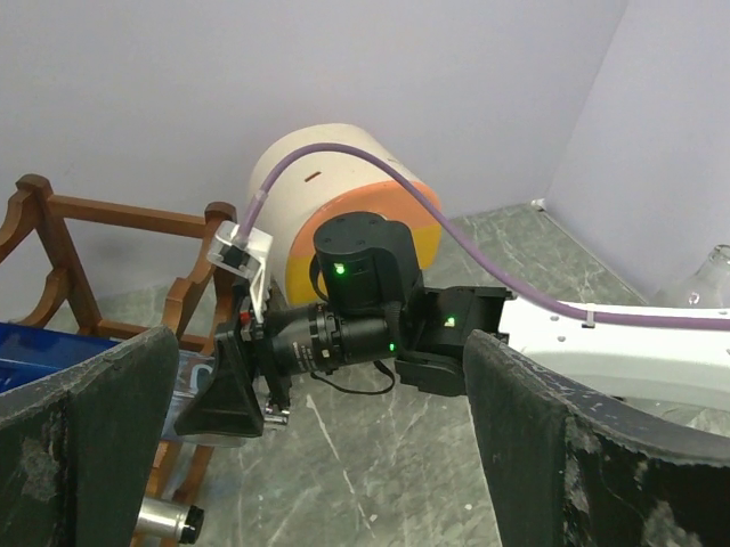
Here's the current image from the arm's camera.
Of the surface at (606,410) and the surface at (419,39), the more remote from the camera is the surface at (419,39).
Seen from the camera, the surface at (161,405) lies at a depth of 130mm.
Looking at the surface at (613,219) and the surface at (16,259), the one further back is the surface at (613,219).
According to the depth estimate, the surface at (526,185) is 1024mm from the camera.
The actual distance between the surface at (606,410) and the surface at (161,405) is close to 107mm.
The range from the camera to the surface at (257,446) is 593mm.
